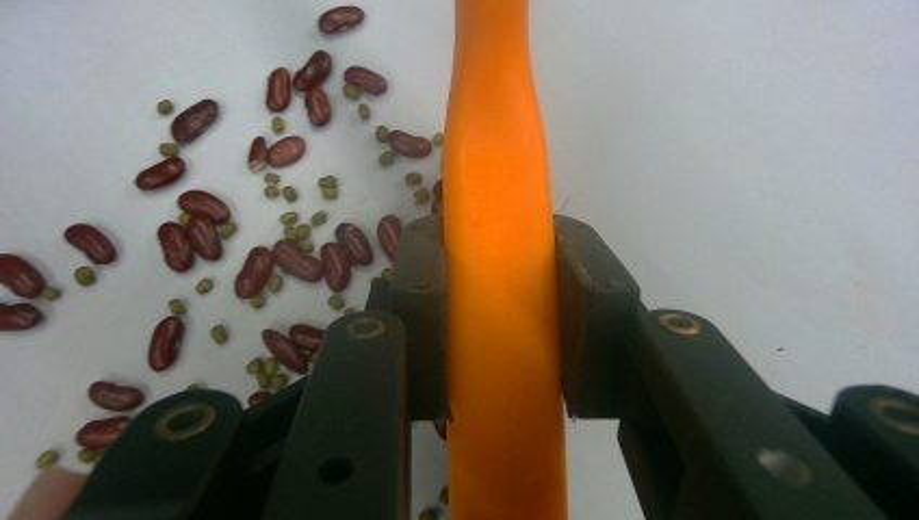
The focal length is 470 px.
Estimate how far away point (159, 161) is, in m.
0.149
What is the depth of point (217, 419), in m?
0.059
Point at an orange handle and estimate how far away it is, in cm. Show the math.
Position in the image: (499, 239)
Edges: (449, 262), (553, 258)
Size in the image = √((553 - 449)² + (262 - 258)²) = 104 px
True size ≈ 1.9 cm
Depth = focal length × true size / size in the image = 470 × 1.9 / 104 = 8.6 cm
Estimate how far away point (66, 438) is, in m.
0.131
